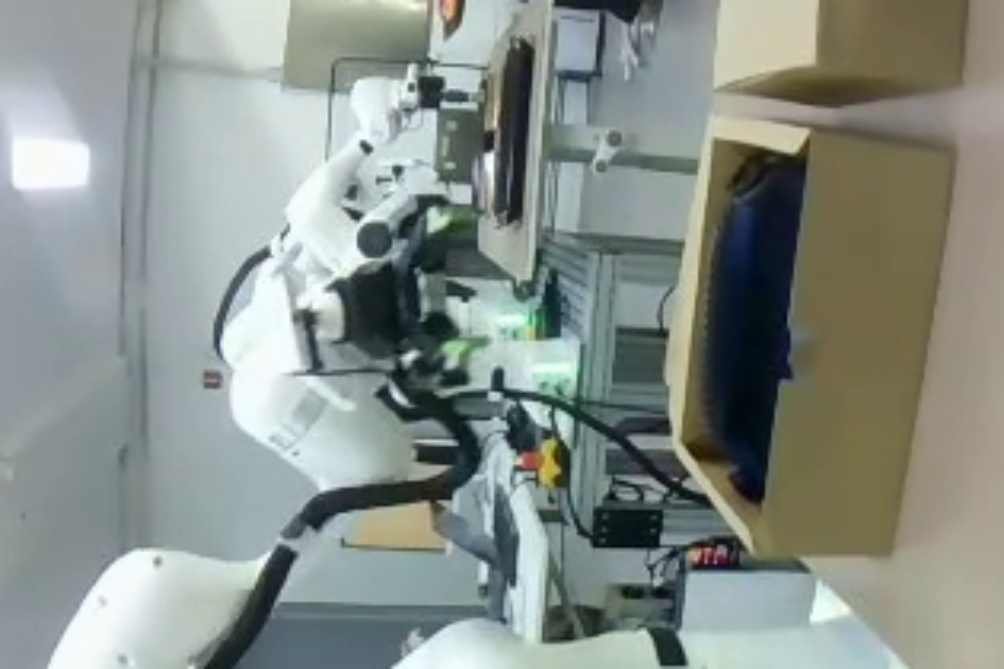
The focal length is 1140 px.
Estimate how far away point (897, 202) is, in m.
0.59
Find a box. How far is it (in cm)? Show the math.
Pixel: (874, 215)
Endpoints: (766, 554), (831, 132)
Span in the image = √((831 - 766)² + (554 - 132)²) = 427 px
Real span ≈ 23.5 cm
Distance from the camera = focal length · real span / span in the image = 1140 · 23.5 / 427 = 62.7 cm
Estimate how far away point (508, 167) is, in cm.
241.6
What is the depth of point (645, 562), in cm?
271.5
